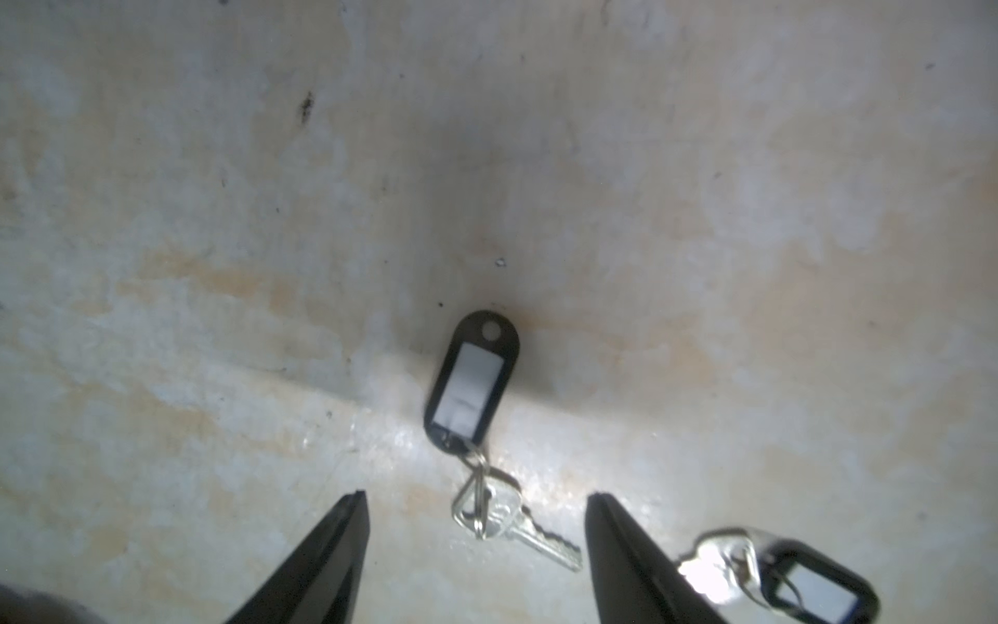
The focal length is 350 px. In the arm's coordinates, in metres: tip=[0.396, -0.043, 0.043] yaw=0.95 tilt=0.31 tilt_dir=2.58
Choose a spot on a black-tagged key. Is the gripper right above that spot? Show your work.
Black-tagged key: pixel (472, 377)
Where the gripper would land: (489, 451)
Gap right in the image ≈ -0.006 m
Gap up in the image ≈ 0.026 m
Image right, in the arm's axes = (cos(yaw), sin(yaw)) = (cos(0.95), sin(0.95)) = (0.582, 0.813)
Image up, in the arm's axes = (-sin(yaw), cos(yaw)) = (-0.813, 0.582)
Move = gap right × image right + gap up × image up = -0.006 × (0.582, 0.813) + 0.026 × (-0.813, 0.582) = (-0.025, 0.010) m
Target = tip + move = (0.396, -0.043) + (-0.025, 0.010) = (0.371, -0.033) m
Distance to move = √((-0.025)² + 0.010²) = 0.027 m
Lined up (within 0.02 m)? 0.027 ≥ 0.02, so no
